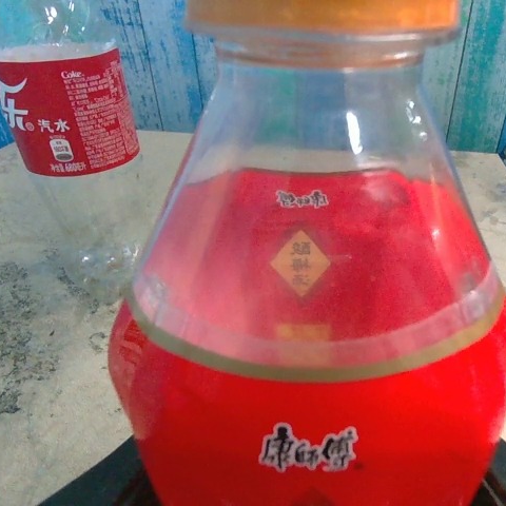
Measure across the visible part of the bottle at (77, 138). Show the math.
Real size ≈ 6.7 cm
Edges: (23, 159), (132, 117)
Apparent size = sqrt((132 - 23)^2 + (159 - 117)^2) = 117 px
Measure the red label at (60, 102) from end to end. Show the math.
Real size ≈ 6.3 cm
Edges: (52, 60), (76, 175)
Apparent size = sqrt((76 - 52)^2 + (175 - 60)^2) = 117 px
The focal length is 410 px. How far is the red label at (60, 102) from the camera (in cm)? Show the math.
Depth = focal length * real size / apparent size = 410 * 6.3 / 117 = 22.1 cm
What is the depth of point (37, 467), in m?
0.205
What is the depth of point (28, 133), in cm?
23.1
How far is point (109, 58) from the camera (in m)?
0.231
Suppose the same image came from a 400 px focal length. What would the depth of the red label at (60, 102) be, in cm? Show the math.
Depth = focal length * real size / apparent size = 400 * 6.3 / 117 = 21.5 cm
